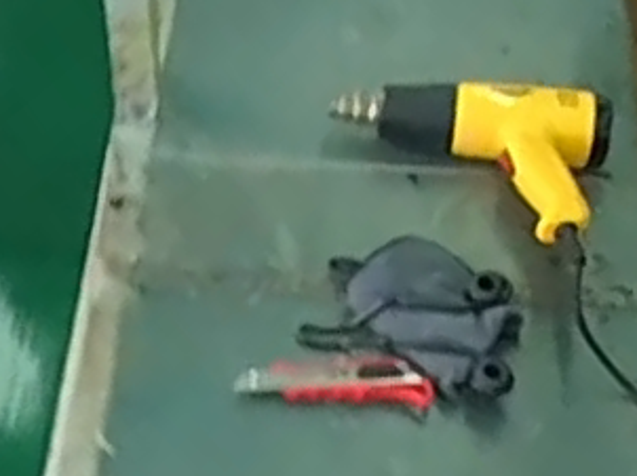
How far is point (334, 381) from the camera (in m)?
1.025
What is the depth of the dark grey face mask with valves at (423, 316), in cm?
106.9
